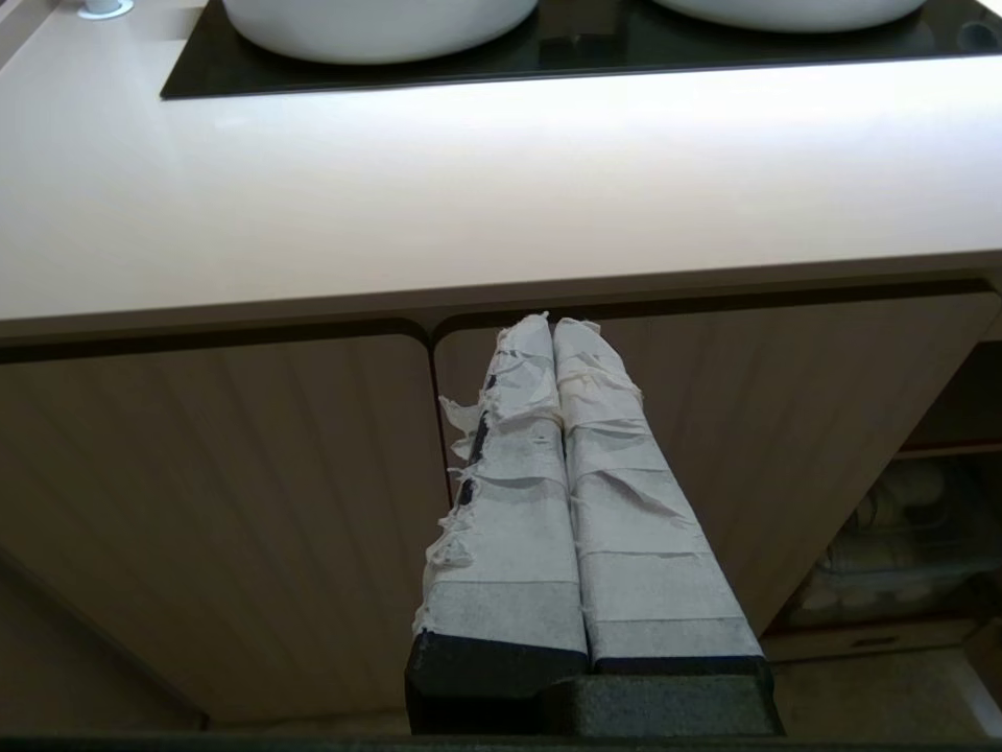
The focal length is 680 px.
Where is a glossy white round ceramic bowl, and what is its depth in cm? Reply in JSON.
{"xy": [348, 32], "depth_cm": 58.3}
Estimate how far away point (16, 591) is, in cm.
71.5
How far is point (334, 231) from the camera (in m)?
0.462
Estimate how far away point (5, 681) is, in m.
0.702
